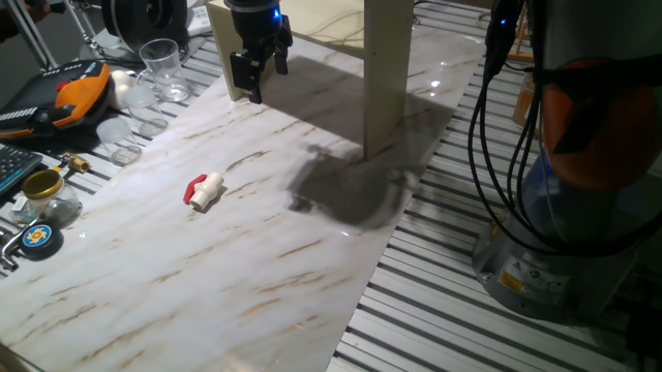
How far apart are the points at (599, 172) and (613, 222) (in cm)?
20.2
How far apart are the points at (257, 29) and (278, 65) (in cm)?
14.1
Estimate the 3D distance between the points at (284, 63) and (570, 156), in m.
0.513
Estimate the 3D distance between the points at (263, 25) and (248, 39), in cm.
3.4
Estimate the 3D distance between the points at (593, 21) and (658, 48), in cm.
6.5
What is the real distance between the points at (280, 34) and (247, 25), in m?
0.119
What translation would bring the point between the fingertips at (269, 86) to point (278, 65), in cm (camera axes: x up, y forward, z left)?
4.0, 1.4, -1.5
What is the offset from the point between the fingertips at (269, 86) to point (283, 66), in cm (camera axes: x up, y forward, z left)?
3.7, 1.0, -2.5
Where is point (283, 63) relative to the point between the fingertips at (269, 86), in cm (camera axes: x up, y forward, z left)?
4.1, 0.5, -2.5
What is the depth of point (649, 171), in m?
0.494
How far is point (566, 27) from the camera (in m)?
0.472
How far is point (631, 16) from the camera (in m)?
0.439
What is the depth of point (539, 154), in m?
0.543
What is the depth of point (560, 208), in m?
0.661
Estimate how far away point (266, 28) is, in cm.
72.0
